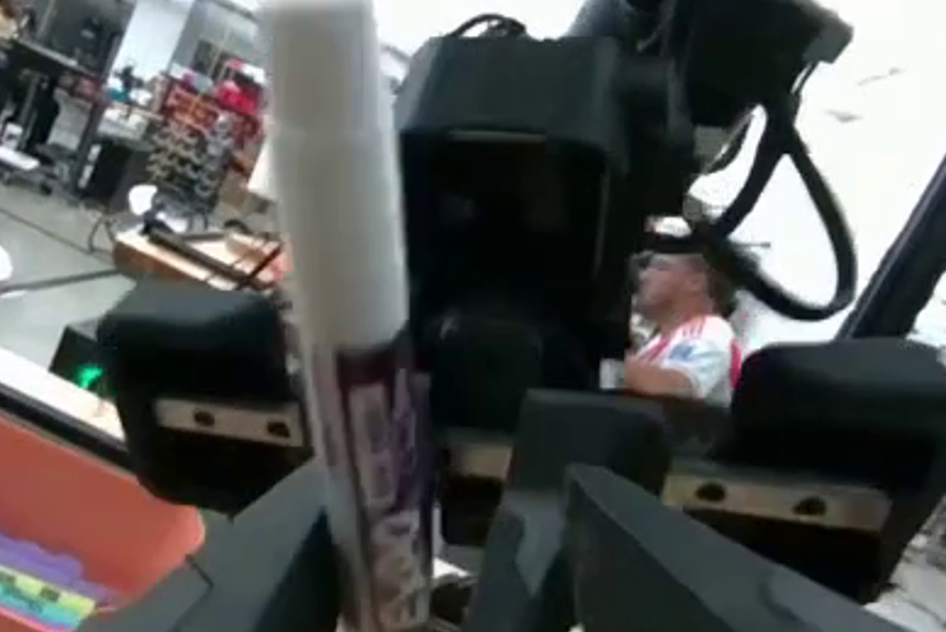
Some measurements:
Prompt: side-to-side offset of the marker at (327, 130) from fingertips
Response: 1.5 cm left

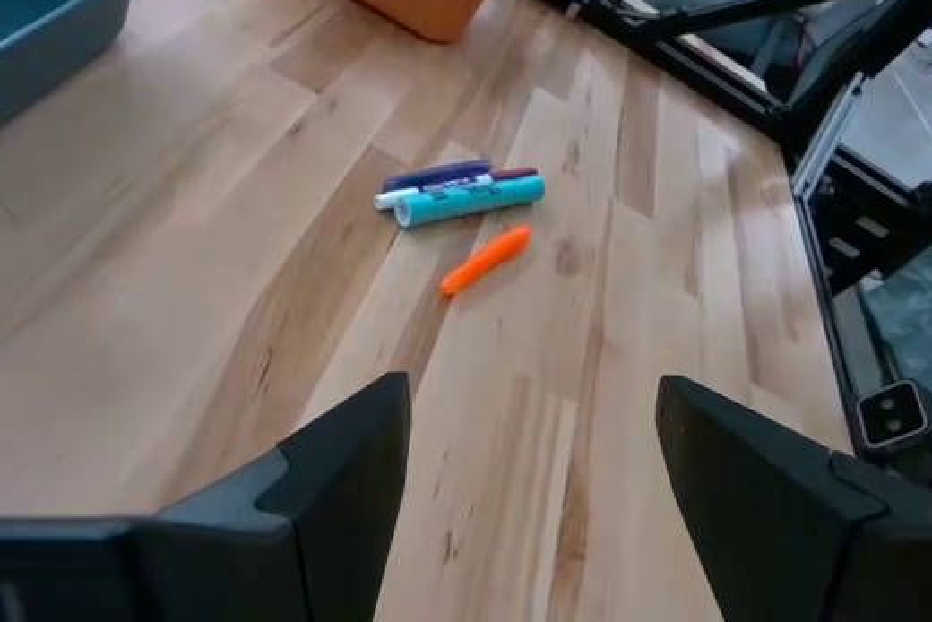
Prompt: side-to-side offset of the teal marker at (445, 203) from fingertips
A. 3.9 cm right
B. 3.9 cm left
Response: B.

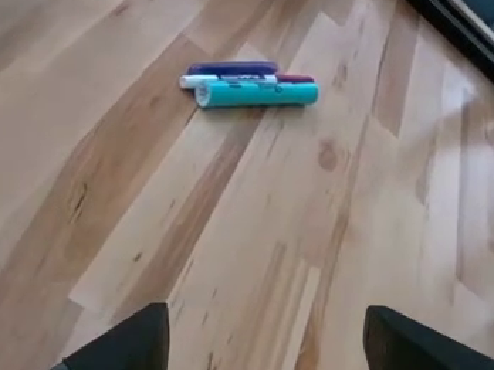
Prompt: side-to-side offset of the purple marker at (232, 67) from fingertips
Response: 1.2 cm left

